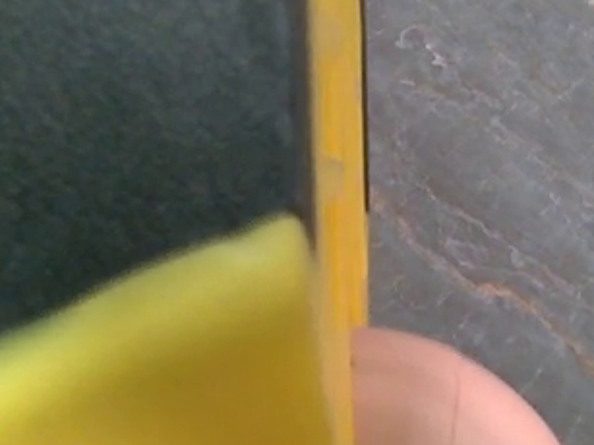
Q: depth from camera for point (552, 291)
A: 38.3 centimeters
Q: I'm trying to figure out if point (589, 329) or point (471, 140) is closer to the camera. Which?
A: Point (589, 329)
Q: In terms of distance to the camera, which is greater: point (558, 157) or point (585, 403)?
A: Point (558, 157)
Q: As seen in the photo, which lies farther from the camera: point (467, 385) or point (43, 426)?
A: Point (467, 385)
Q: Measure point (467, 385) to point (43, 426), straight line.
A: 4.2 centimeters
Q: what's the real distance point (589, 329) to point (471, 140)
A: 12.7 centimeters
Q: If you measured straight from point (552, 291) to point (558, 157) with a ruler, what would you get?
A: 9.8 centimeters
